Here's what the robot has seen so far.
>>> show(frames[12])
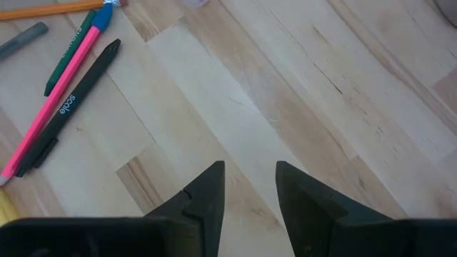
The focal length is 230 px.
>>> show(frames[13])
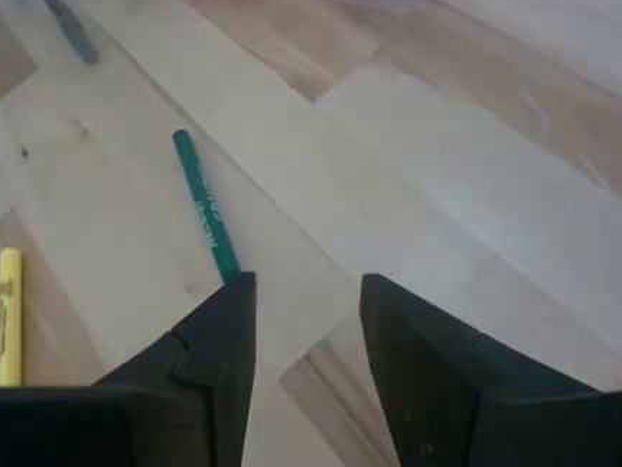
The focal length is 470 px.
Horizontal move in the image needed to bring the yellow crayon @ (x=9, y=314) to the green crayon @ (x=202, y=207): right.
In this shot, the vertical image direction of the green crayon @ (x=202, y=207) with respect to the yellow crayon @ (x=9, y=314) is up.
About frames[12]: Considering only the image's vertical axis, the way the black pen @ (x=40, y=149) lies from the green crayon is down.
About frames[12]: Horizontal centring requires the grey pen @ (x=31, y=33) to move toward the right.
